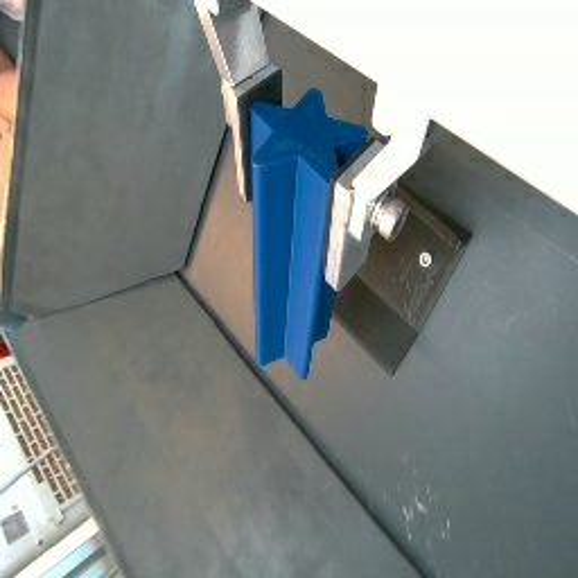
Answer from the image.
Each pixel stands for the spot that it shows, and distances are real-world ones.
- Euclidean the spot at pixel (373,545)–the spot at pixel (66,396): 380 mm
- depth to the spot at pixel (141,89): 385 mm
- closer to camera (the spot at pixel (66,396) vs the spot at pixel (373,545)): the spot at pixel (373,545)
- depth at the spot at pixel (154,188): 431 mm
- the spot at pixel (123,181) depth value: 423 mm
